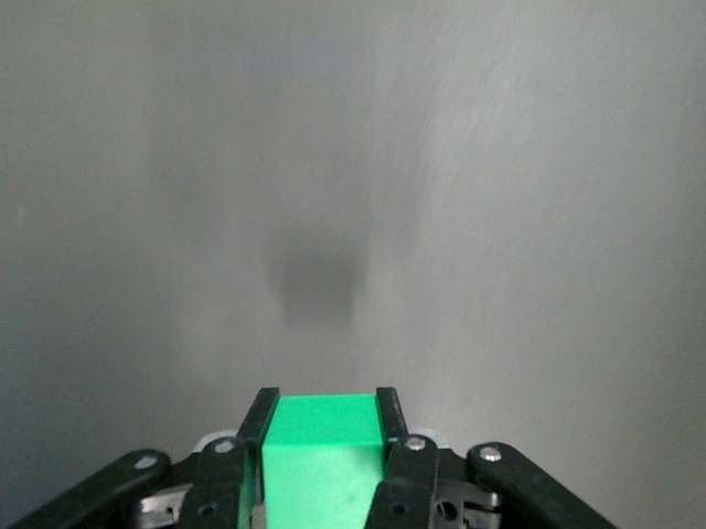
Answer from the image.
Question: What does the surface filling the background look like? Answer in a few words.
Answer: A plain, slightly shiny grey surface

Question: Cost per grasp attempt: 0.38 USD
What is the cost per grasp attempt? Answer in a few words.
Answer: 0.38 USD

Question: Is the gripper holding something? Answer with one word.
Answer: Yes

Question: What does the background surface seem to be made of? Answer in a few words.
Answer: Brushed metal

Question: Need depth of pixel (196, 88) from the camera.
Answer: 217 millimeters

